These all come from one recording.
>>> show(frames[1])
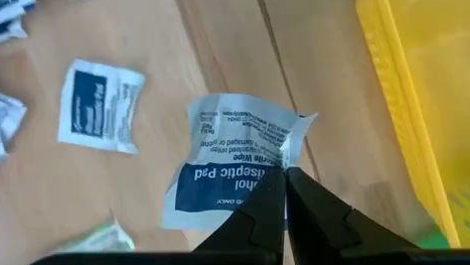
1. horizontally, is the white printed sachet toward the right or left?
left
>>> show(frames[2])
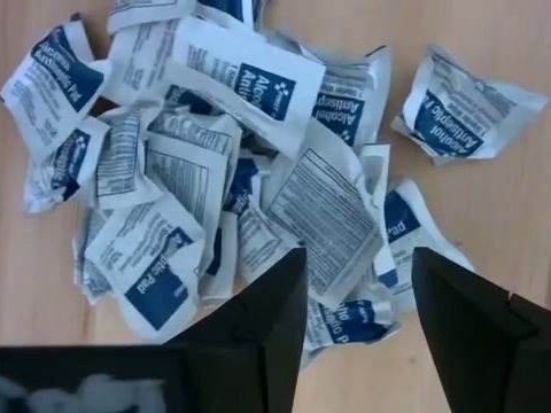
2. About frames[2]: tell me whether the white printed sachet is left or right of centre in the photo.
right
